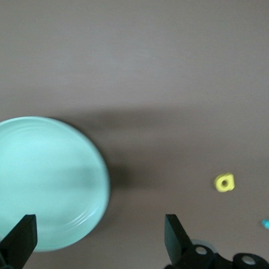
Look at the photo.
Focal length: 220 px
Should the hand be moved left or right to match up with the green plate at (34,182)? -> left
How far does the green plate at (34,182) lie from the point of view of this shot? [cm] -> 32.1 cm
